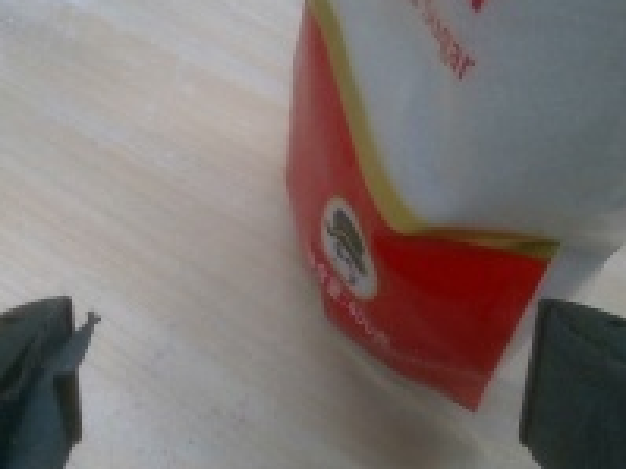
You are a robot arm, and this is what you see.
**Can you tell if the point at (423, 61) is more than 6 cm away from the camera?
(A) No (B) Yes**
B

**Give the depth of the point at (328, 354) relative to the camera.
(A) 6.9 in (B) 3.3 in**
A

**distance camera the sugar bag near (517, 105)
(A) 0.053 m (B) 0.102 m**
B

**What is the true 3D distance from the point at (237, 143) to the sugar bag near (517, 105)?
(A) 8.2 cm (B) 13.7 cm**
B

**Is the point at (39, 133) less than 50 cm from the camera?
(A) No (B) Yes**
B

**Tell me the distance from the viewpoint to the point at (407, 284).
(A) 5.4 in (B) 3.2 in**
A

